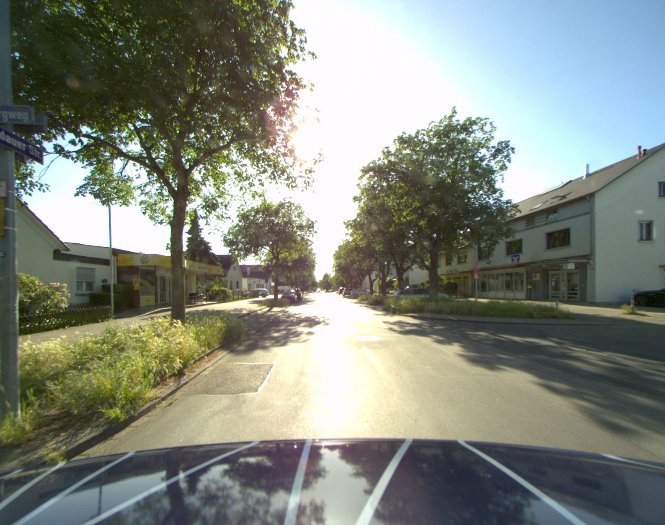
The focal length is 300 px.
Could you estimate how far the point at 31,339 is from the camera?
847 cm

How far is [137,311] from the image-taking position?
15.9m

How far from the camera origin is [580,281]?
21.9 metres

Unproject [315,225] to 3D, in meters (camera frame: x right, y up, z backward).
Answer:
(-1.85, 3.49, -29.08)

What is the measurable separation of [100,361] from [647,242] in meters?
30.0

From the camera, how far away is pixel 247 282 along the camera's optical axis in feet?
165

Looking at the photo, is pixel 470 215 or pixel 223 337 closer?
pixel 223 337

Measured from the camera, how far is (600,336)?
9776mm

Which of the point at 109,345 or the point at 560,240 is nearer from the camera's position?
the point at 109,345

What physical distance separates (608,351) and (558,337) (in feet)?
6.76

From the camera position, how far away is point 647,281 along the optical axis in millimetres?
21256

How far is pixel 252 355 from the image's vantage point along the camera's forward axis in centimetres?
749

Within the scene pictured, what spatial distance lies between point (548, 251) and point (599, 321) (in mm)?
12866

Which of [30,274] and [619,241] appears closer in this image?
[30,274]

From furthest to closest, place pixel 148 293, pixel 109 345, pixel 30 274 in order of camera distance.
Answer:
pixel 148 293 → pixel 30 274 → pixel 109 345

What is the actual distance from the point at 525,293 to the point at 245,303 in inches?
1003

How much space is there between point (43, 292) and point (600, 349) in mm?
17807

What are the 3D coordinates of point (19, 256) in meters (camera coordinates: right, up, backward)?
(-12.95, 0.29, -11.20)

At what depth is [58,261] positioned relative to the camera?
42.7ft

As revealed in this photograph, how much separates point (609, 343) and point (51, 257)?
21.2m

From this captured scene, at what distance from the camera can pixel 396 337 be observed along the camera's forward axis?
9674 mm

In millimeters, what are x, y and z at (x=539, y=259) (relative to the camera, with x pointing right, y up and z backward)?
(16643, 120, -25740)

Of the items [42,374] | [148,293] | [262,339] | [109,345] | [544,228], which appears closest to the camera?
[42,374]
